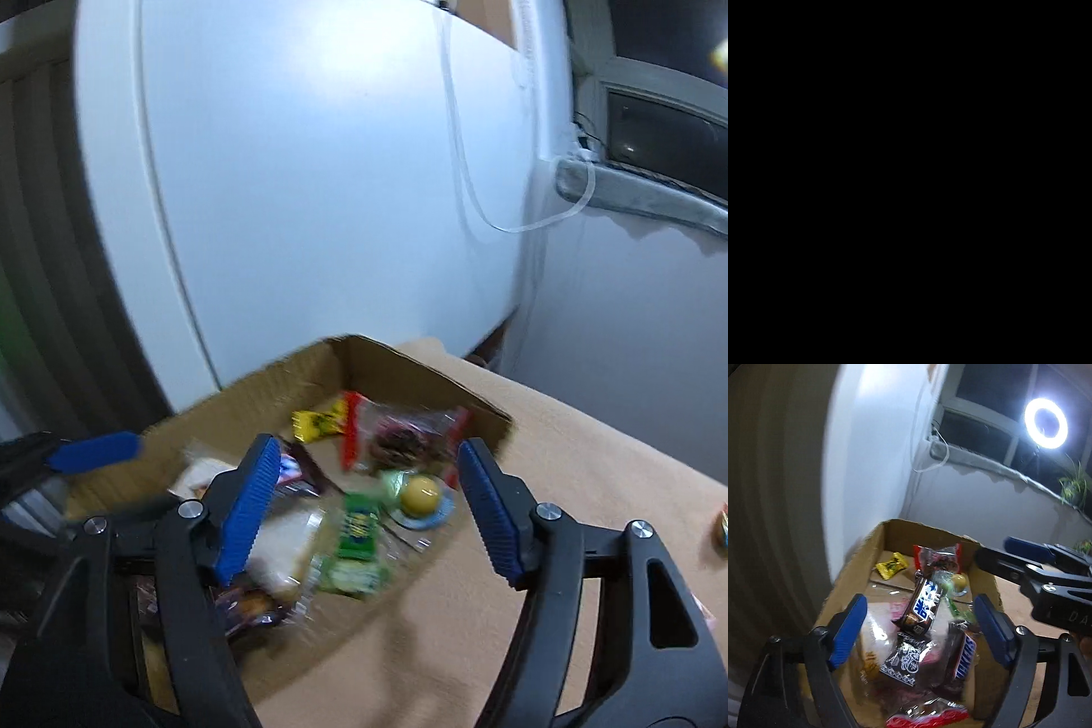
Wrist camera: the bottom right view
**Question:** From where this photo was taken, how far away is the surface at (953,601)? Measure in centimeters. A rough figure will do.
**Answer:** ~23 centimeters

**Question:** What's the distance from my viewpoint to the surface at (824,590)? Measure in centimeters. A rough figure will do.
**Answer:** ~16 centimeters

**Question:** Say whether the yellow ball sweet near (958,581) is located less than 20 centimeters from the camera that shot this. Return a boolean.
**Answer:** false

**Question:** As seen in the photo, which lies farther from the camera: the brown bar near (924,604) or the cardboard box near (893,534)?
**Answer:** the cardboard box

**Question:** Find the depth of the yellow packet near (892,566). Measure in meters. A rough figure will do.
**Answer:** ~0.25 meters

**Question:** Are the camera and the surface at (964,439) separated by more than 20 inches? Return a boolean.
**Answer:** true

